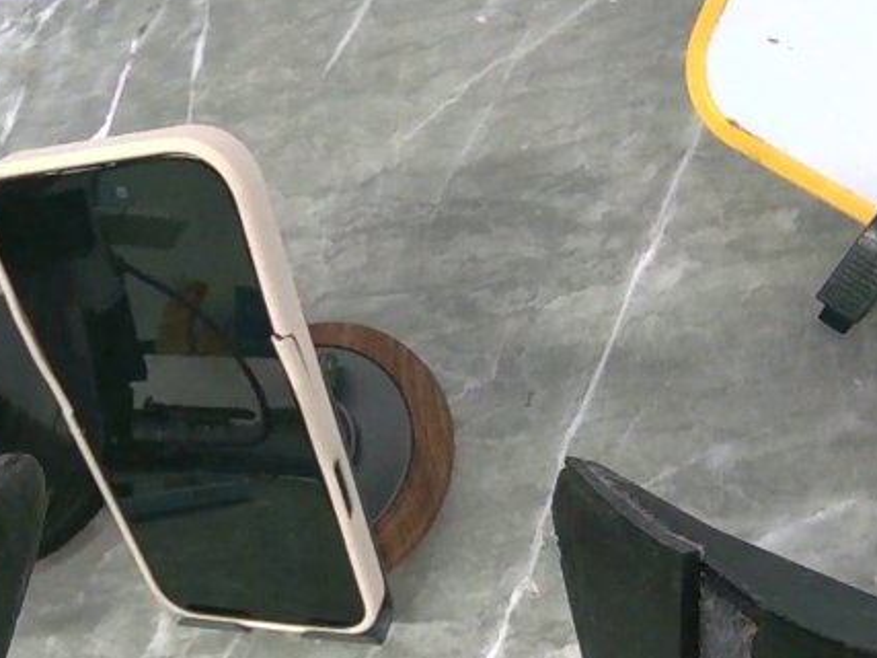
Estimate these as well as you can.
Q: Say the cream phone is blown leftward. Does it drift toward the edge or the middle of the image?
A: the edge
Q: From the camera's point of view, which way should the gripper move to reach the cream phone, right or left?
A: left
